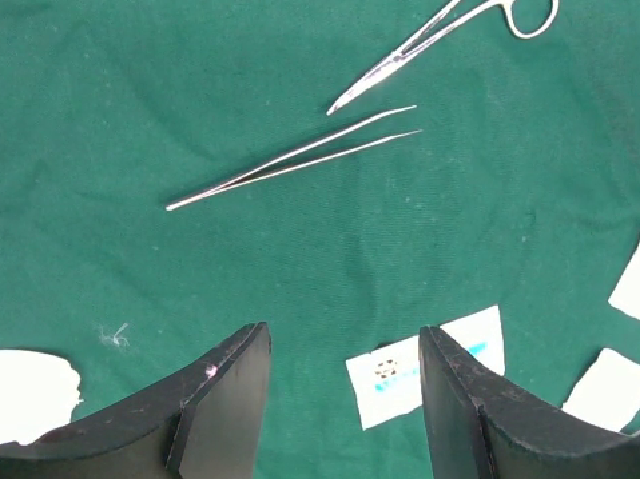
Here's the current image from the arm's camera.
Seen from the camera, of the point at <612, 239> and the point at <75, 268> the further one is the point at <612, 239>.
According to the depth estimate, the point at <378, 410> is 28.9cm from the camera.
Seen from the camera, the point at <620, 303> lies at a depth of 30.9cm.
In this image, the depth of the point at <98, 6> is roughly 21.0cm.
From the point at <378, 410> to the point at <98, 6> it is 23.2cm.
